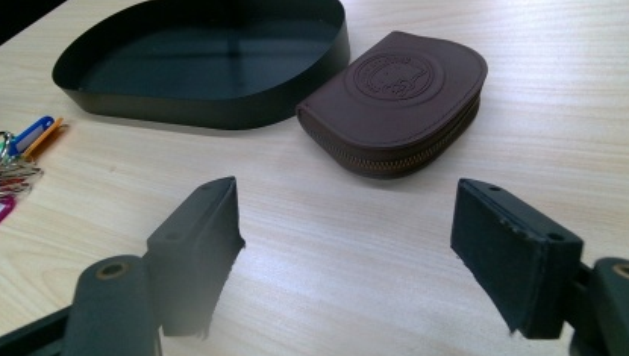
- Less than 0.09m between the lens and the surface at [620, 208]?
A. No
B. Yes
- A.
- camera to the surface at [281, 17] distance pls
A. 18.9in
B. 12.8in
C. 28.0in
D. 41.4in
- B.
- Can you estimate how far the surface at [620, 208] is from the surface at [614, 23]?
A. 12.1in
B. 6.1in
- B.
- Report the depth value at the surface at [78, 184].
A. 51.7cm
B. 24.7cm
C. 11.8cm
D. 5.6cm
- B.
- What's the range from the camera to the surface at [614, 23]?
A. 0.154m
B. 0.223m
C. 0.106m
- B.
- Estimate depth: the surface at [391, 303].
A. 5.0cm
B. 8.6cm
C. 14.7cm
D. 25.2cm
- C.
